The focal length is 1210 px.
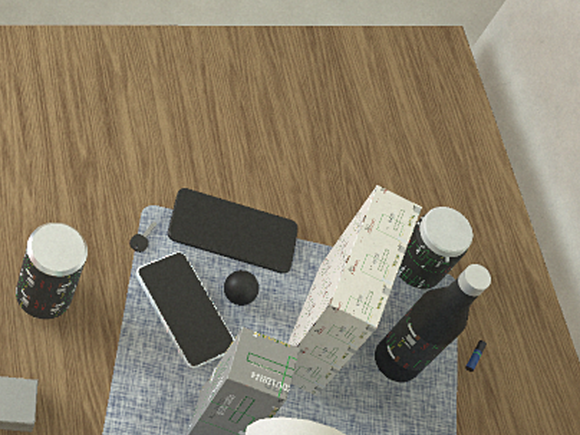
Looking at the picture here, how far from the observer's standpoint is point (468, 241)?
4.902ft

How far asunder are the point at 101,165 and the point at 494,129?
57.4cm

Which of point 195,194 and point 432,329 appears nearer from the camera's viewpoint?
point 432,329

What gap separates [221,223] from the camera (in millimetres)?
1513

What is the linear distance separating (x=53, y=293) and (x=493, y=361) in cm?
56.7

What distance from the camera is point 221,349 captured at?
1429 mm

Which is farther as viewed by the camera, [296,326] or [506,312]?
[506,312]

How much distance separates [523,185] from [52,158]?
0.697 m

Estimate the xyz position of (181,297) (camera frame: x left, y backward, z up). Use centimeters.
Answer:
(12.9, -144.5, -9.6)

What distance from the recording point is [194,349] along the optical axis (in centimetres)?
141.8

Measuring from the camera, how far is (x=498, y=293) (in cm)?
159.8

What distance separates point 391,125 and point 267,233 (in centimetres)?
27.1

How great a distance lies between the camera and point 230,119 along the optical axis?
1.605 m

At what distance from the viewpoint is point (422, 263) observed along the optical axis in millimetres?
1509

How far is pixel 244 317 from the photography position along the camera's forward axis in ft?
4.815

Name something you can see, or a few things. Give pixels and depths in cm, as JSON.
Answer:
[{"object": "jar", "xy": [435, 247], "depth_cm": 148.0}, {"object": "phone", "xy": [233, 230], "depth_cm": 151.3}, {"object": "box", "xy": [352, 289], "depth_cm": 129.3}]

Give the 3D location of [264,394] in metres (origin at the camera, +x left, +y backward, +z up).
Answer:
(0.026, -1.227, -0.178)
